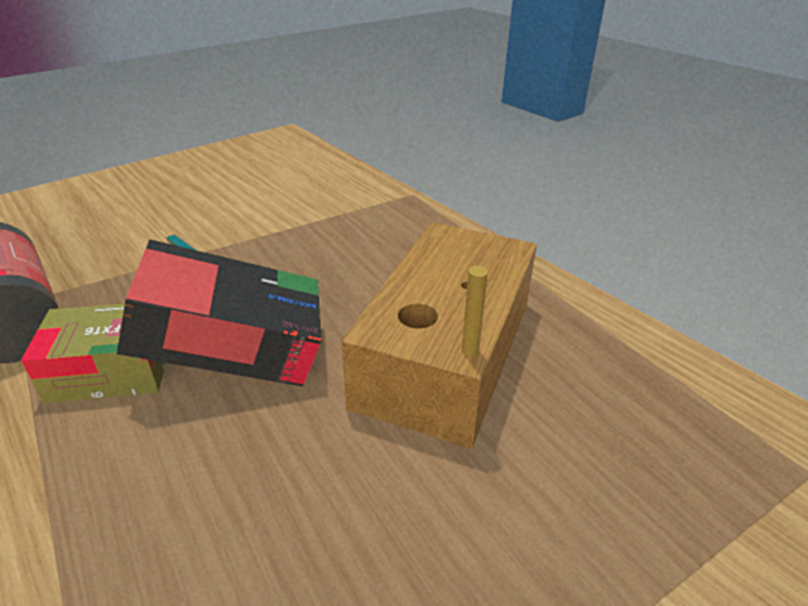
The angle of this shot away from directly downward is 53°.
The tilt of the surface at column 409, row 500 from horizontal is 0°.
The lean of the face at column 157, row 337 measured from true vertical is 0°.
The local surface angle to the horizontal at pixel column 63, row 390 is 90°.
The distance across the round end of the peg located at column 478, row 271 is 1 centimeter.
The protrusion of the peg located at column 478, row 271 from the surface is 6 centimeters.
